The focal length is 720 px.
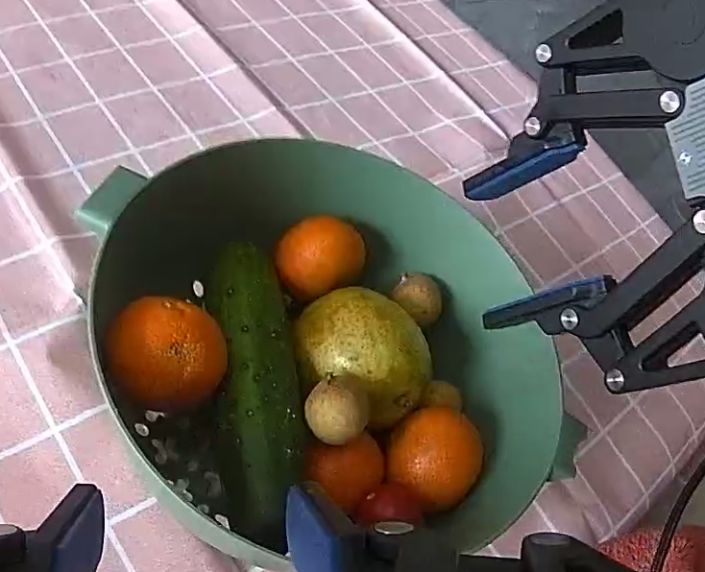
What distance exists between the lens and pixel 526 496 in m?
0.260

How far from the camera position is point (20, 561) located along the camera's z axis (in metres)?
0.095

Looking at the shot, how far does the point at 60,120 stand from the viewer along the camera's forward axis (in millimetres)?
388

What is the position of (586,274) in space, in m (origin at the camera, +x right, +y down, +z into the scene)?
(0.163, -0.009, 0.478)

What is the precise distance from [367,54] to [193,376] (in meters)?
0.364

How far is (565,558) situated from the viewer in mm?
96

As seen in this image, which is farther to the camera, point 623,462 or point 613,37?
point 623,462

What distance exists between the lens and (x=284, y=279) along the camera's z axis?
0.329 m

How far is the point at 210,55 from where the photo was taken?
1.534ft

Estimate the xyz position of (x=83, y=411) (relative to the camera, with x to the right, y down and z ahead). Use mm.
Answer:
(-115, 54, 290)

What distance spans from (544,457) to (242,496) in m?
0.120

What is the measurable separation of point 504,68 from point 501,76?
0.018 m

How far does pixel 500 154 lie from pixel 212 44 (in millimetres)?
218

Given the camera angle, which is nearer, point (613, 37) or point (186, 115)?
point (613, 37)

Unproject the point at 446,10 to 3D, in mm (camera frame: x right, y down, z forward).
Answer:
(96, -256, 636)

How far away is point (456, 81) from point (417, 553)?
50.7cm

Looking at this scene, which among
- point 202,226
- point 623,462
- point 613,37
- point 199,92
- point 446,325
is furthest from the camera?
point 199,92

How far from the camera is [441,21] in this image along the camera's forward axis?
61.7cm

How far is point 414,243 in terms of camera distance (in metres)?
0.352

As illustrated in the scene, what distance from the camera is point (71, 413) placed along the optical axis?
288 mm

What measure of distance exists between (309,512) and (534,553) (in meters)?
0.045

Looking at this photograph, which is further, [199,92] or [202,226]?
[199,92]

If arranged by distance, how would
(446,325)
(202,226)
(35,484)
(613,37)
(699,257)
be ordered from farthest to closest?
(446,325), (202,226), (35,484), (613,37), (699,257)
